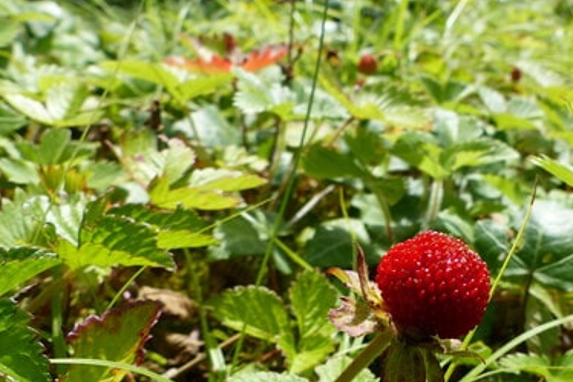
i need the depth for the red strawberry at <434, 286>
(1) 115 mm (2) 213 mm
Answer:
(1)
